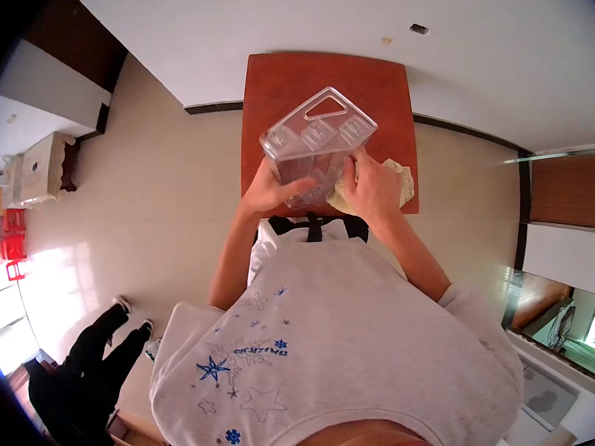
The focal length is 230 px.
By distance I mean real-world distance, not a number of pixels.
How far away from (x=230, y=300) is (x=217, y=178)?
188.4cm

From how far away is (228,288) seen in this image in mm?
399

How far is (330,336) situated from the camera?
24.6 cm

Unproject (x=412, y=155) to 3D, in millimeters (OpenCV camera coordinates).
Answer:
(459, -275, 815)

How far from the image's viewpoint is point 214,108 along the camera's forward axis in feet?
4.39

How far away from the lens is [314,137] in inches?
9.92

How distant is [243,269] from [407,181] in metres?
0.36

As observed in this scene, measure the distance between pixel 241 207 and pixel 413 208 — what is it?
729mm

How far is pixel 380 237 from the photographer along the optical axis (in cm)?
35.9

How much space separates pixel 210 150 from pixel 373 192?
1.87 metres

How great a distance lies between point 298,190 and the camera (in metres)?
0.34

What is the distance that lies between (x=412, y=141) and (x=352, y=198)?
673 millimetres

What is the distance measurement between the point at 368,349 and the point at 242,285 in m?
0.28

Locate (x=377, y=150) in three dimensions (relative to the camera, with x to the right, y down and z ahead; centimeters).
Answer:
(30.1, -27.8, 80.6)

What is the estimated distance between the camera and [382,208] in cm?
33.7

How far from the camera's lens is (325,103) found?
10.11 inches

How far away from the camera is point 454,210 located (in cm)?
166.7

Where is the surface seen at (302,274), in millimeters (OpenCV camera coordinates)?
(7, 91, 403)
